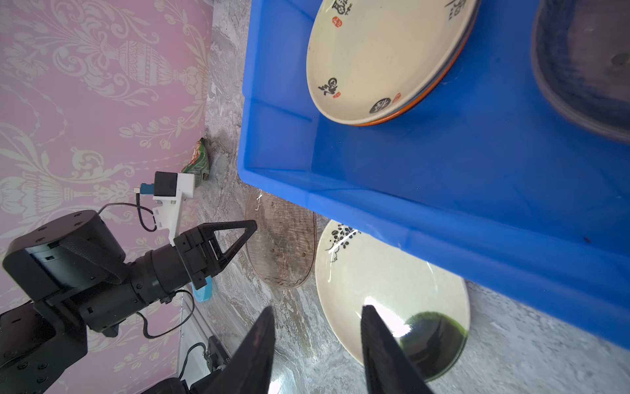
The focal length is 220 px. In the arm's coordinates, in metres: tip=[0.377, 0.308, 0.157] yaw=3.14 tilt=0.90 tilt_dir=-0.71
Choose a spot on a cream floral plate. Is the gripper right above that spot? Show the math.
Cream floral plate: pixel (366, 273)
Where the gripper would land: (421, 261)
Offset right in the image ≈ -0.057 m
Offset up in the image ≈ -0.020 m
Image right, in the arm's axes = (cos(yaw), sin(yaw)) = (cos(3.14), sin(3.14)) = (-1.000, 0.002)
Image up, in the arm's axes = (-sin(yaw), cos(yaw)) = (-0.002, -1.000)
Move = offset right * image right + offset up * image up = -0.057 * (-1.000, 0.002) + (-0.020) * (-0.002, -1.000) = (0.057, 0.020) m
Goal = tip + move = (0.377, 0.308) + (0.057, 0.020) = (0.434, 0.328) m
Length of the move = sqrt(0.057^2 + 0.020^2) = 0.060 m
Lined up (within 0.02 m)? 0.060 >= 0.02, so no
